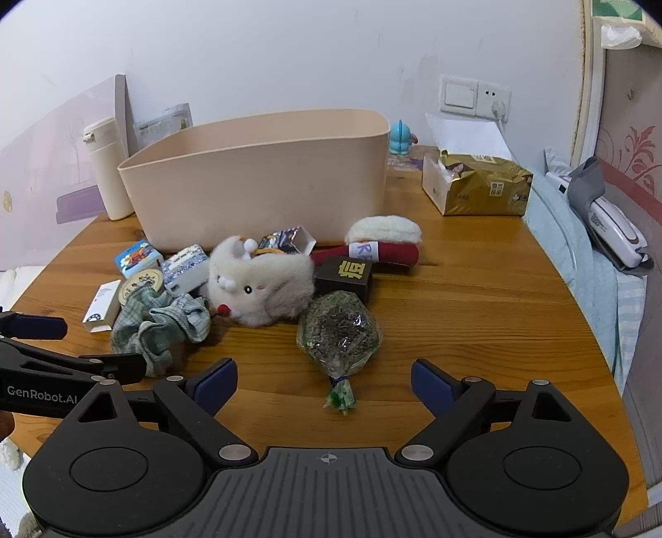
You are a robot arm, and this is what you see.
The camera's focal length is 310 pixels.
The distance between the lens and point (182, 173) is 24.0 centimeters.
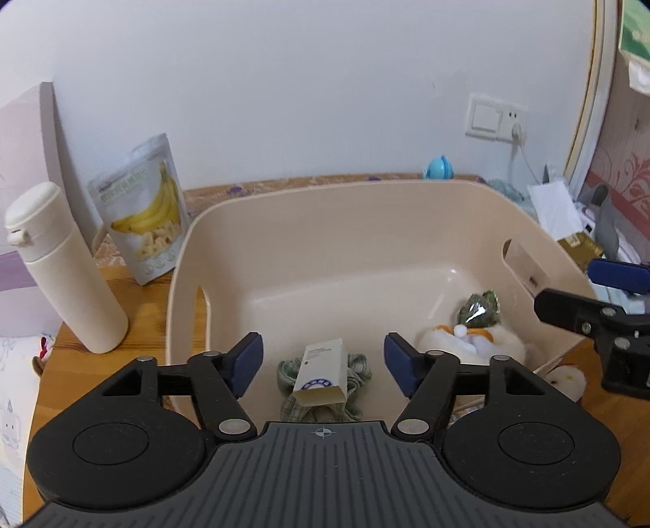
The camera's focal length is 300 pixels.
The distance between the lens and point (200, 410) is 6.6 centimeters.
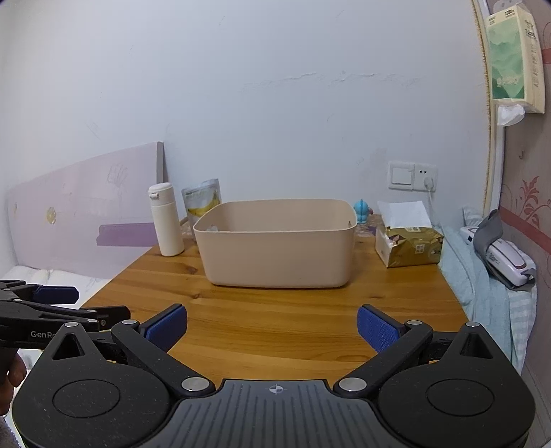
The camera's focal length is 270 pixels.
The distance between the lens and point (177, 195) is 93.9 centimeters.
